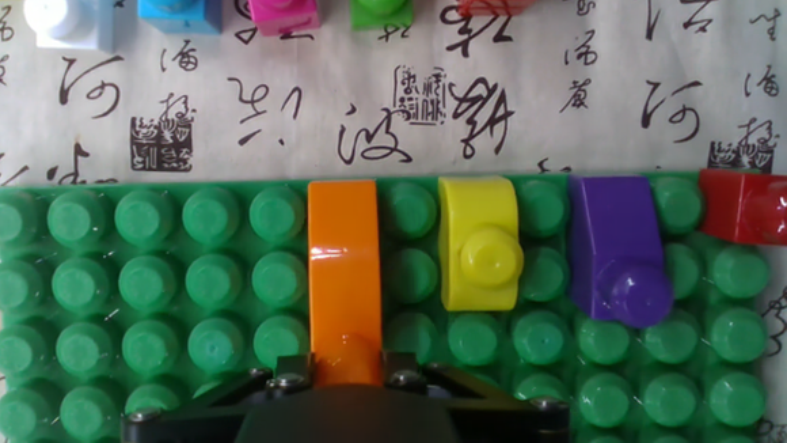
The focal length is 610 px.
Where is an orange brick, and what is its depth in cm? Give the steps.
Pixel: (342, 200)
Edge pixels: (309, 284), (379, 282)
Size in the image = sqrt((379 - 309)^2 + (284 - 282)^2) = 70 px
Physical size: about 2.6 cm
Distance = focal length * physical size / size in the image = 610 * 2.6 / 70 = 22.7 cm
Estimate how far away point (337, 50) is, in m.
0.323
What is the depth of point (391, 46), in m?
0.324
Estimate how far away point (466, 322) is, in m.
0.293
